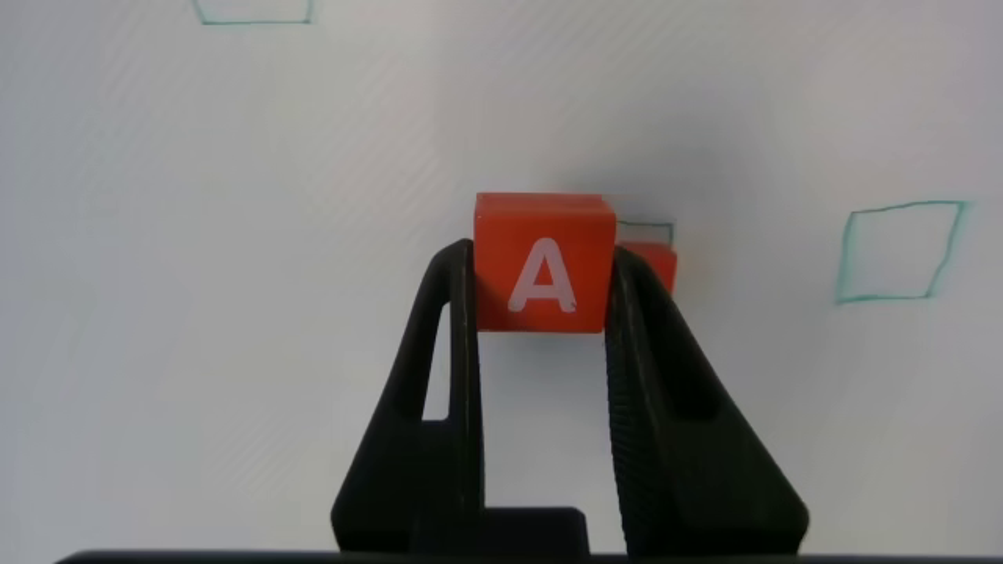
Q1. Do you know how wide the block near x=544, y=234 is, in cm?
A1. About 2.9 centimeters.

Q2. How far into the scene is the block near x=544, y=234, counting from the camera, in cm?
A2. About 10.6 centimeters.

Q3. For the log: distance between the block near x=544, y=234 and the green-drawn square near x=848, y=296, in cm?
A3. About 17.3 centimeters.

